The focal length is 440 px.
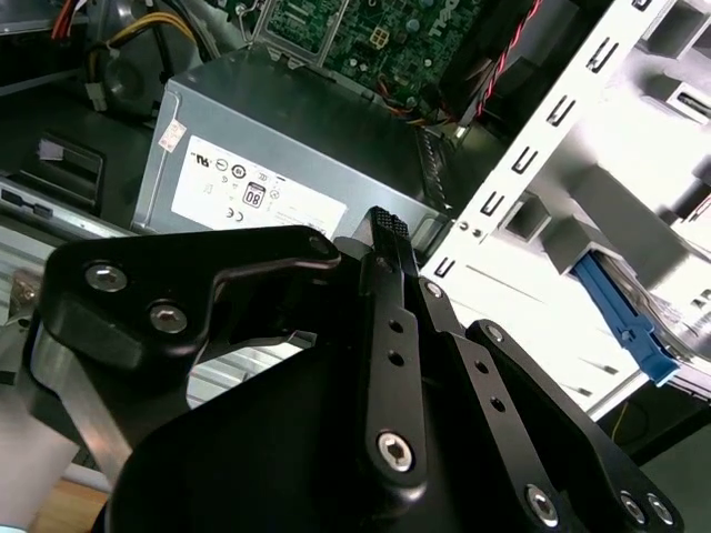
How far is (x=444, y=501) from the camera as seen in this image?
6.8cm

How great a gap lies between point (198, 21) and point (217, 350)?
0.282 meters

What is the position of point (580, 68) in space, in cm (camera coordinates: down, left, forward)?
(-7.1, -8.2, 15.8)

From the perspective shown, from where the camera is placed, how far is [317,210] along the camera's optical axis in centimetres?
21.3

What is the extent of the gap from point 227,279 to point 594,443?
0.271ft

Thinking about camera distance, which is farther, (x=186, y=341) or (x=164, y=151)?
(x=164, y=151)

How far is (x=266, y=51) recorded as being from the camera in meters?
0.286

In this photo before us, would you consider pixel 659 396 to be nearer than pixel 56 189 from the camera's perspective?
No

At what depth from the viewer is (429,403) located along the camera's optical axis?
0.089 m

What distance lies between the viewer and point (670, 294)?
24.2 centimetres

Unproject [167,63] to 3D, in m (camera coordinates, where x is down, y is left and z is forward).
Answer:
(-0.148, 0.138, 0.321)

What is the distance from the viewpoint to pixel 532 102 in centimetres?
17.3

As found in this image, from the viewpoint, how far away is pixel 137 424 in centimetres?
6.5

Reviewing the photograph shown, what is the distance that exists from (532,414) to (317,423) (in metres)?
0.056

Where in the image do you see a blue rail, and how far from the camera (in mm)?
(623, 318), 291 mm

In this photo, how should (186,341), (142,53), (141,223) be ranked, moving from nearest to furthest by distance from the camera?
(186,341) < (141,223) < (142,53)

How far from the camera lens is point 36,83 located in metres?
0.279

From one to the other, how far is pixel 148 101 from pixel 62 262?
31.4cm
